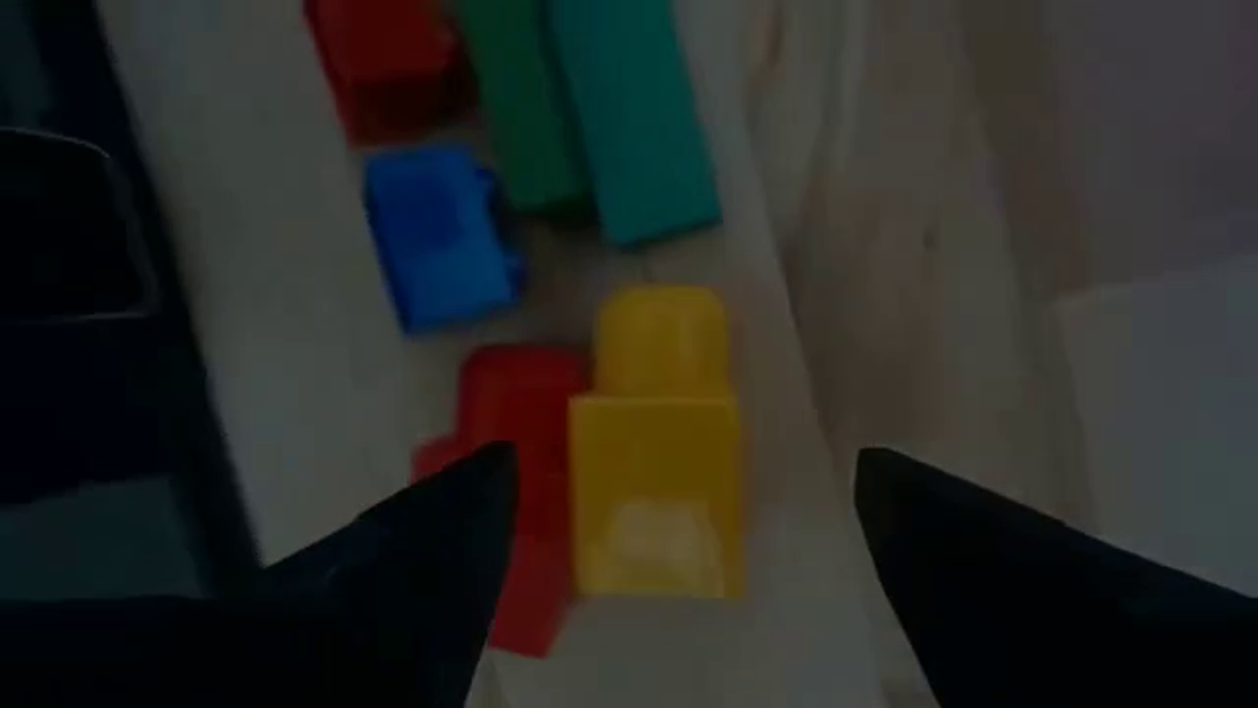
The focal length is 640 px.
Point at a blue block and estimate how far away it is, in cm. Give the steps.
Location: (453, 268)
Opposite edges: (416, 150), (470, 319)
Apparent size = sqrt((470 - 416)^2 + (319 - 150)^2) = 177 px
Physical size ≈ 3.2 cm
Depth = focal length * physical size / apparent size = 640 * 3.2 / 177 = 11.6 cm
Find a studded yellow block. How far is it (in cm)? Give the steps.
Location: (657, 441)
Opposite edges: (656, 288), (656, 594)
Apparent size = 594 - 288 = 306 px
Physical size ≈ 5.6 cm
Depth = focal length * physical size / apparent size = 640 * 5.6 / 306 = 11.7 cm
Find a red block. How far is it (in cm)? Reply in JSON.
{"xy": [396, 61], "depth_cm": 11.7}
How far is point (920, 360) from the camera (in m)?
0.14
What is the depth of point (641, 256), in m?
0.14
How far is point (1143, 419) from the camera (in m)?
0.13
